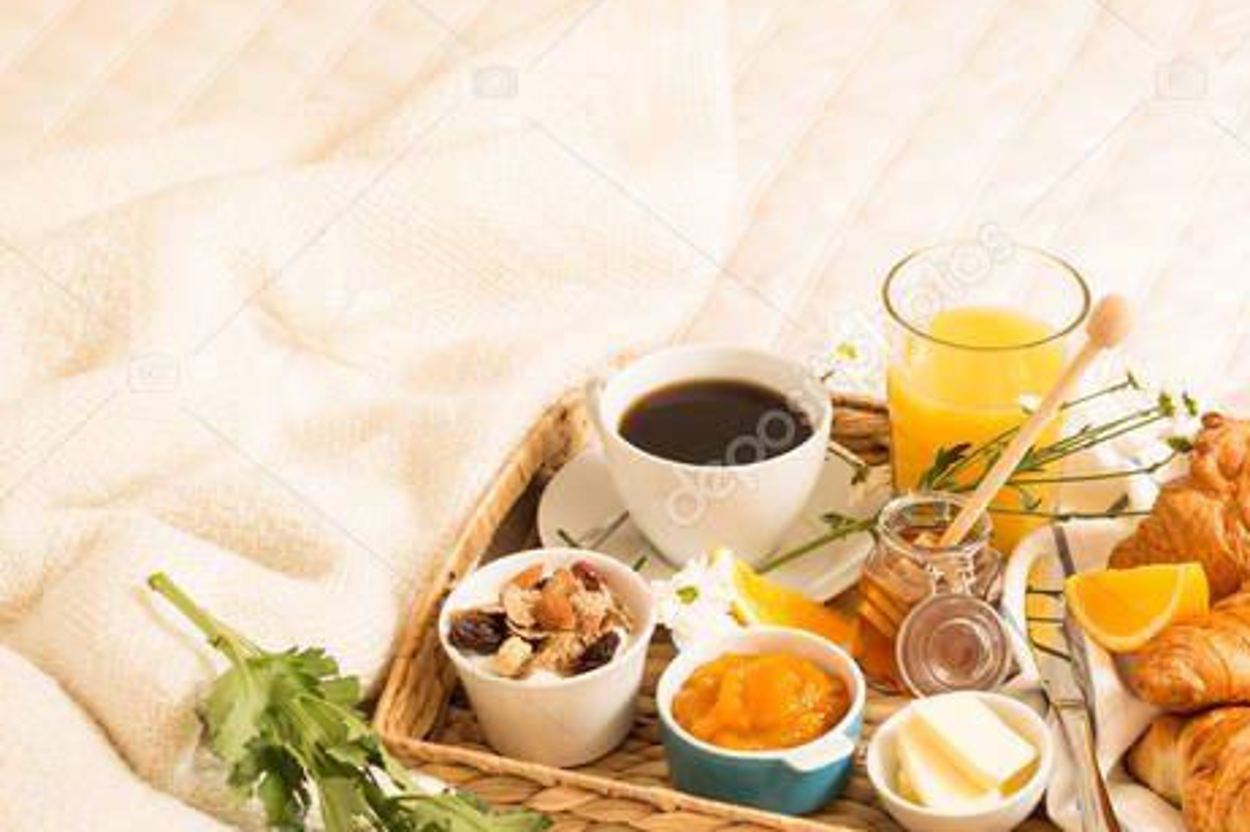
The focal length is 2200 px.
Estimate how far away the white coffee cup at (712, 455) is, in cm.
123.1
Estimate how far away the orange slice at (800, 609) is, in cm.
119.1
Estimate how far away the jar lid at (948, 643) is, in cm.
116.5
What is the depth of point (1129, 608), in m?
1.090
